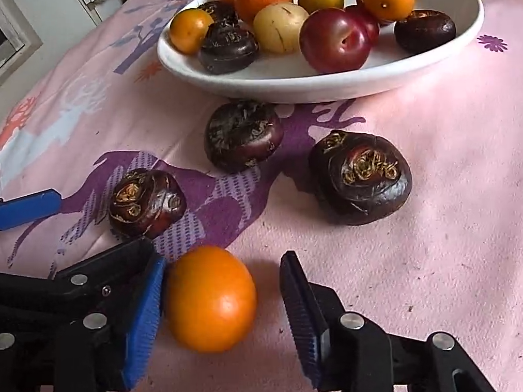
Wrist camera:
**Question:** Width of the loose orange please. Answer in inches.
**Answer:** about 1.2 inches

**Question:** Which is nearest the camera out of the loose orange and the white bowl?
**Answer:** the loose orange

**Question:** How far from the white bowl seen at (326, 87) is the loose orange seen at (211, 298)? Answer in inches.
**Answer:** about 4.0 inches

